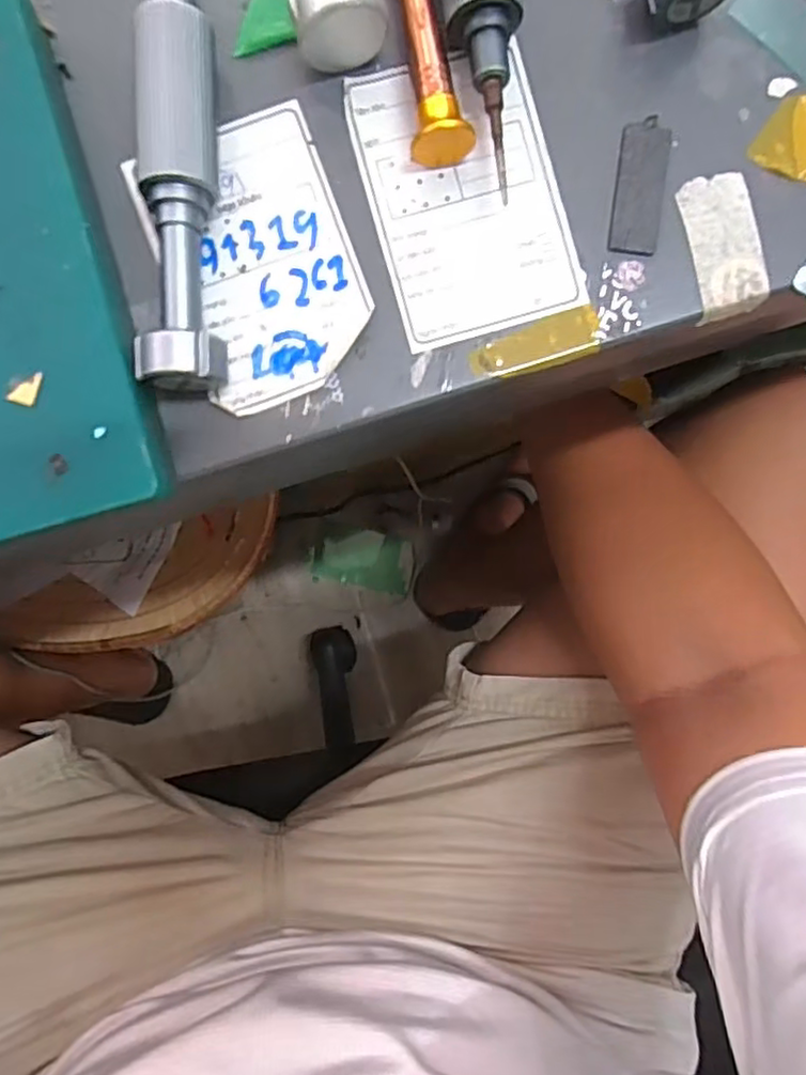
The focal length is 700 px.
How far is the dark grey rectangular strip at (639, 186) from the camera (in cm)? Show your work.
Edges: (651, 116), (630, 255)
Physical size ~ 3.1 cm
Size in pixels = sqrt((651 - 630)**2 + (255 - 116)**2) = 141 px
Distance from the camera = focal length * physical size / size in pixels = 700 * 3.1 / 141 = 15.4 cm
